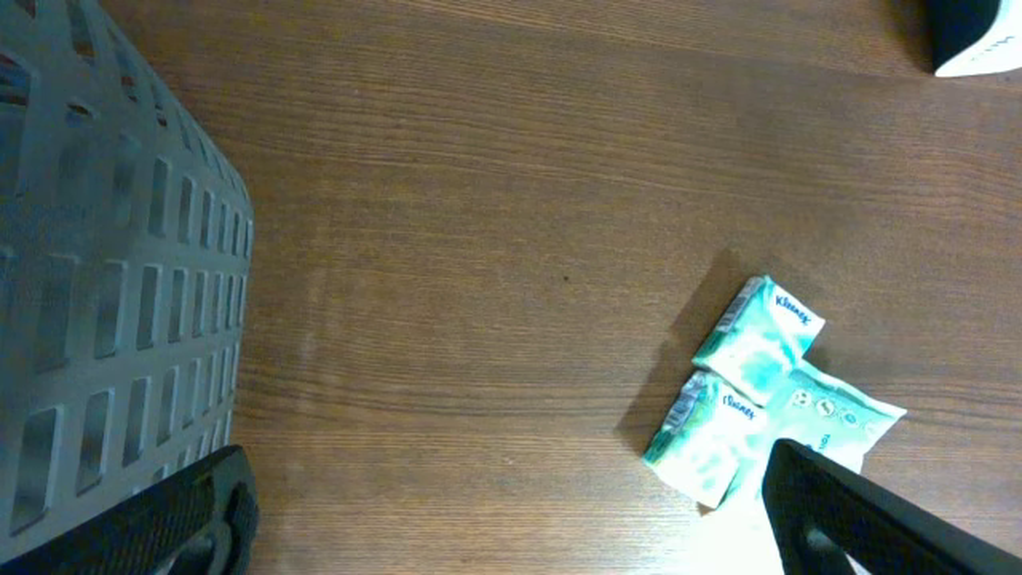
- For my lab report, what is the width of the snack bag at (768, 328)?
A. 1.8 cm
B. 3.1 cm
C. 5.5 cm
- C
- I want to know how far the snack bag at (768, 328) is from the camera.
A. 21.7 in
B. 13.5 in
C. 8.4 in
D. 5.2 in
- B
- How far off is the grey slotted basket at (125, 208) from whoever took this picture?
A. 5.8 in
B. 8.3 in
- A
